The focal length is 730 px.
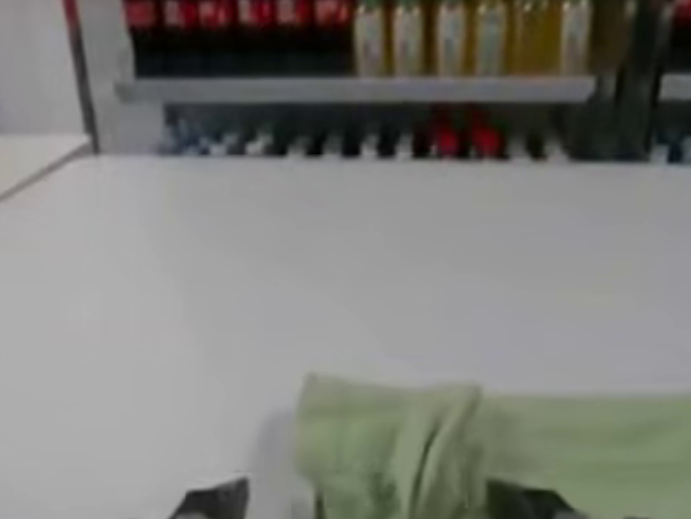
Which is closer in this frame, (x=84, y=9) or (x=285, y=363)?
(x=285, y=363)

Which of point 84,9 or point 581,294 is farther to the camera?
point 84,9

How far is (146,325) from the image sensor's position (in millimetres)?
365

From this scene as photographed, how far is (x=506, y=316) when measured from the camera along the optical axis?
37.1cm

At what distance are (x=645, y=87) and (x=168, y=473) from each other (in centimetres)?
116.3

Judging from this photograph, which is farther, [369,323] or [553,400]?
[369,323]

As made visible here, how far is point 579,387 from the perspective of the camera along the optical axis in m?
0.31

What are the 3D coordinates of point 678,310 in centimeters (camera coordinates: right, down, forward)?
(17.4, 2.7, 37.9)

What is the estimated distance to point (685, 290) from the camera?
40.0cm

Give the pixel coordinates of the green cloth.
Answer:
(394, 471)

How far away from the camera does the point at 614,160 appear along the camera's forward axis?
1.28m

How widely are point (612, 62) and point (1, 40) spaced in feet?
5.27

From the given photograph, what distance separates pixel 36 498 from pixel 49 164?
1.449 ft

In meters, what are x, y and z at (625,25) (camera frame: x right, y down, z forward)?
(0.452, -0.374, 1.207)

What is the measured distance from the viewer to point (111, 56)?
1371mm

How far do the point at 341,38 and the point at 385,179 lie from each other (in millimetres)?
839

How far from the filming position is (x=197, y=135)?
5.072ft

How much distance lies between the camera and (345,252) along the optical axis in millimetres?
445
